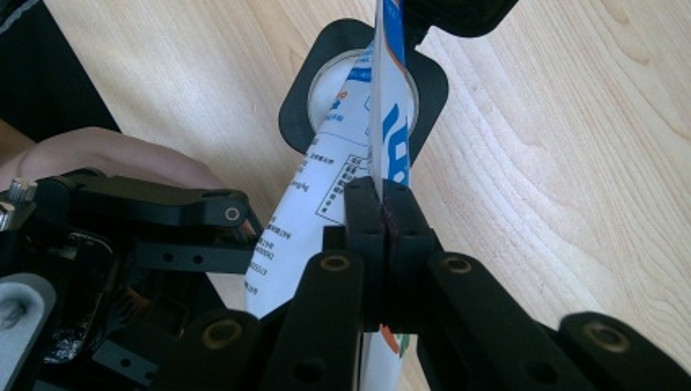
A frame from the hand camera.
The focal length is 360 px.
ok so the barcode seen at (343, 163) and the black holder seen at (305, 90), which one is further away from the camera in this shot
the black holder

How far away does the spot at pixel (404, 282) sit from the point where this was shot?
80 millimetres

Given the spot at pixel (595, 292) and the spot at pixel (228, 240), return the one closer to the camera.
the spot at pixel (228, 240)

Which is the more distant of the spot at pixel (88, 228) and the spot at pixel (380, 290)?
the spot at pixel (88, 228)

Does the camera see the spot at pixel (320, 184) from a shorter distance than the spot at pixel (651, 269)? (Y/N)
Y

Checking: how far is the black holder seen at (305, 90) from the barcode seen at (343, 163)?
62 millimetres

If I drew a straight line from the spot at pixel (404, 282) to the spot at pixel (651, 269), how long would it be?
289 millimetres

